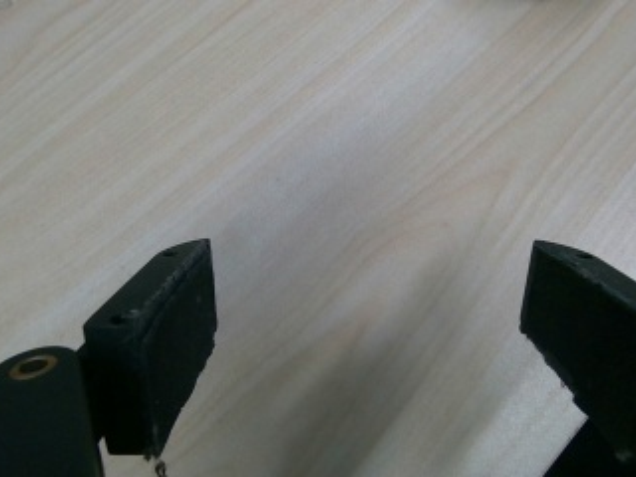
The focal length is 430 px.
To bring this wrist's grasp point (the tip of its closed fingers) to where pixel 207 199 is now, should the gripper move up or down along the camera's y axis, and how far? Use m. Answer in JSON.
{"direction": "up", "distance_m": 0.021}

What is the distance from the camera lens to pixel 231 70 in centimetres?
17.1

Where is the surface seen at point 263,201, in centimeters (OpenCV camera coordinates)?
(-1.9, -1.3, 15.5)

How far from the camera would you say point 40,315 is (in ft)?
0.49

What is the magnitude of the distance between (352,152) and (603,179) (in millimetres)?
89

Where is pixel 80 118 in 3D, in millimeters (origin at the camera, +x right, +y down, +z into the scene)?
(-92, -47, 169)

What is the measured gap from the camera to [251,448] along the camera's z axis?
13.3 cm

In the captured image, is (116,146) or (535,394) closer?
(535,394)

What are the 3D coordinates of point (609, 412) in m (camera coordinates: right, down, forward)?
(0.050, 0.030, 0.072)

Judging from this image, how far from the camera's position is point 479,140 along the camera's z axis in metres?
0.15

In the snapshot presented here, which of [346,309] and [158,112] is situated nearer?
[346,309]

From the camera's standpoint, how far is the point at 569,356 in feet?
0.27

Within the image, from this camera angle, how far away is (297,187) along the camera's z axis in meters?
0.15

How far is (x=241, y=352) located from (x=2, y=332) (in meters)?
0.08

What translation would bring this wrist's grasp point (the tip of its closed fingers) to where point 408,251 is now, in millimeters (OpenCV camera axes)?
(17, -3, 33)

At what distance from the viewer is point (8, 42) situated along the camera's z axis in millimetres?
182

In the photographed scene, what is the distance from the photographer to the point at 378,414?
133 millimetres

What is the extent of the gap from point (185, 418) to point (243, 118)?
0.350ft

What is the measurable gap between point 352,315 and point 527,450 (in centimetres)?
6.6

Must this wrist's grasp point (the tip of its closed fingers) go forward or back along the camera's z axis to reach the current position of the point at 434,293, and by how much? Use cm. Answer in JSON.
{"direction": "forward", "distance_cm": 2.8}

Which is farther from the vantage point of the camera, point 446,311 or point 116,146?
point 116,146

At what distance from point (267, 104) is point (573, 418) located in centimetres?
14.9

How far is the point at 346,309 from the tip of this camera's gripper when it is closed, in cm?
3.3

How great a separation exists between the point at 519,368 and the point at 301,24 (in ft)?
0.50

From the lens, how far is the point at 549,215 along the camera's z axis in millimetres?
145
